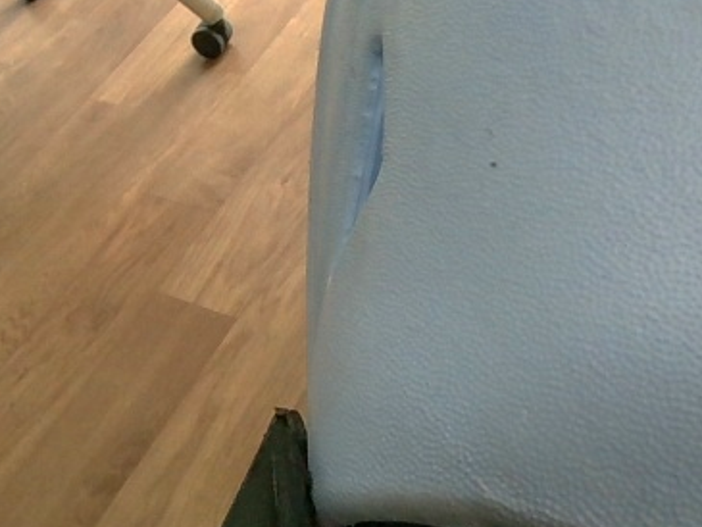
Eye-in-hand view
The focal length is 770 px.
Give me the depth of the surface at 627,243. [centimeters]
6.4
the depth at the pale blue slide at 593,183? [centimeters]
6.6
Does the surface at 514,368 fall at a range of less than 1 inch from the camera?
No.
